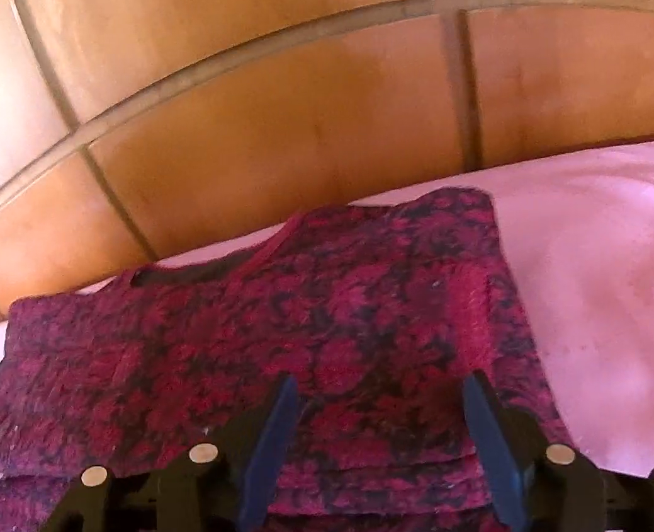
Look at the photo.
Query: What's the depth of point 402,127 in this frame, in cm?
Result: 35.4 cm.
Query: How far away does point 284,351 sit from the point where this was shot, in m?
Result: The depth is 0.167 m.
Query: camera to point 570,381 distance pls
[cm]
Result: Somewhere near 14.5 cm.
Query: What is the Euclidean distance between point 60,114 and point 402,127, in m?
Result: Roughly 0.361 m.
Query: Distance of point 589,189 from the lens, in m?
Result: Somewhere near 0.249 m.
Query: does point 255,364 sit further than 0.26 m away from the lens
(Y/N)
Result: N.
